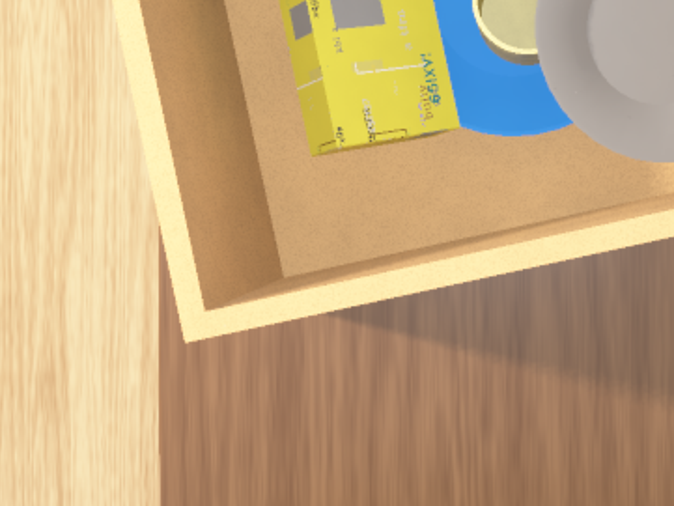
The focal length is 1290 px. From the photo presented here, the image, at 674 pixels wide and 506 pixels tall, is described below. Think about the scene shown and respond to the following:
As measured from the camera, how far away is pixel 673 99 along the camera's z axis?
775mm

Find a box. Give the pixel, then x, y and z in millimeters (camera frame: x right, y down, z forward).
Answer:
(355,2), at (11, -154, 790)

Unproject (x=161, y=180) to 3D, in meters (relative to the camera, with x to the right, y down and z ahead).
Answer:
(-0.090, -0.038, 0.678)

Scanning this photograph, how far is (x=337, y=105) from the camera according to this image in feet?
2.55

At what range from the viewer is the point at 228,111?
0.83 metres

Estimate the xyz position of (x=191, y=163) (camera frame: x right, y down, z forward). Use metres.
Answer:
(-0.078, -0.049, 0.713)

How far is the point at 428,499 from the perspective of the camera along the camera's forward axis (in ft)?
2.92

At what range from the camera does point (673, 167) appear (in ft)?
2.79

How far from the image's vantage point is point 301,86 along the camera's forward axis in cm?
79.9

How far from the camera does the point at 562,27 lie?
2.486 ft

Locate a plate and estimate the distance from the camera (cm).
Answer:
(661, 28), 77.1 cm

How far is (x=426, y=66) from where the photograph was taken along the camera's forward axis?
811mm
